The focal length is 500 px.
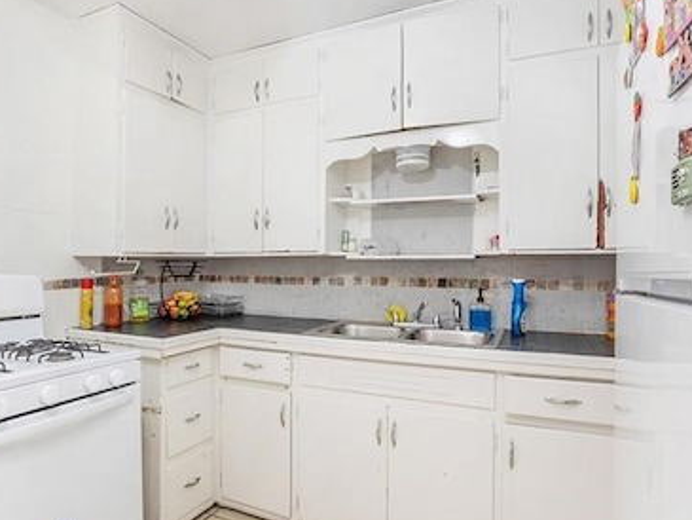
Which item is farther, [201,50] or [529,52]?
[201,50]

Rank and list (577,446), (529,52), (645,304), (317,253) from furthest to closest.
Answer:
1. (317,253)
2. (529,52)
3. (577,446)
4. (645,304)

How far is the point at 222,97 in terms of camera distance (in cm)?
284

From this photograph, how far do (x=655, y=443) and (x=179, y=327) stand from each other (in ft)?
6.83

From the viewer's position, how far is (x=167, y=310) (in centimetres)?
279

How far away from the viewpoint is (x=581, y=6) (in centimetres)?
218

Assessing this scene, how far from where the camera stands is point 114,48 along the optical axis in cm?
224

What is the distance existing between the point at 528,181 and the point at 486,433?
1.05 meters

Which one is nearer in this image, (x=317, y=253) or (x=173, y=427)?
(x=173, y=427)

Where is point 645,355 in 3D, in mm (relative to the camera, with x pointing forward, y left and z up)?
(916, -485, -158)

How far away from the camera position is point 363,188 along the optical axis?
285cm

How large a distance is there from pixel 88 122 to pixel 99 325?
3.32 ft

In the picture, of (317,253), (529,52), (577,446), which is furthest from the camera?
(317,253)

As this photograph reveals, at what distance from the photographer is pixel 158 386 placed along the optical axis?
210 cm

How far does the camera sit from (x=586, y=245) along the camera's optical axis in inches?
86.2

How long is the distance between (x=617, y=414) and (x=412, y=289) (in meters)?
1.51

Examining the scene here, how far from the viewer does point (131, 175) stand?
2.34 m

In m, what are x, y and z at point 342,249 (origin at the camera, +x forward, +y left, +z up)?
(2.80, 0.04, 0.06)

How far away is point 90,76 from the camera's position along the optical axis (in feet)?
7.54

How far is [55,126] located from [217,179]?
90 centimetres

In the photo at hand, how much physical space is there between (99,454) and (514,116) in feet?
6.88

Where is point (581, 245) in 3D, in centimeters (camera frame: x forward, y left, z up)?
(220, -93, 6)

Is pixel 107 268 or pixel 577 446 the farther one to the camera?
pixel 107 268
